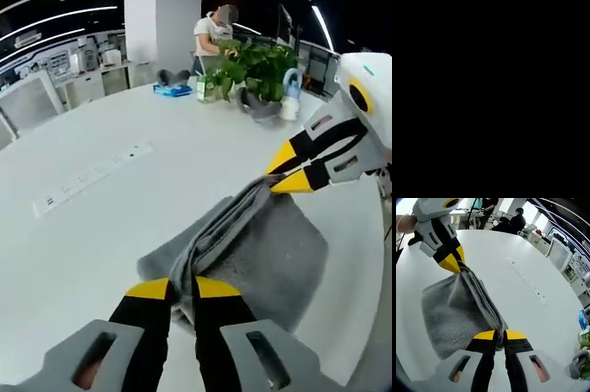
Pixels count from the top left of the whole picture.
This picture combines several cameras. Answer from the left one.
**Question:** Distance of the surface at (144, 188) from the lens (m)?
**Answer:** 0.305 m

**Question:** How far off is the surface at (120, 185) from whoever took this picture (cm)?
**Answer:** 30.8 cm

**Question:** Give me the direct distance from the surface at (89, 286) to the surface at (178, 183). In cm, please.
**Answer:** 21.9 cm

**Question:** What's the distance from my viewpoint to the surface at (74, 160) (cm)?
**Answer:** 36.1 cm

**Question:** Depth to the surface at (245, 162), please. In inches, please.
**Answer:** 14.6 in

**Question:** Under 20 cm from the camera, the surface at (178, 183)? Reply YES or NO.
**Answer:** NO

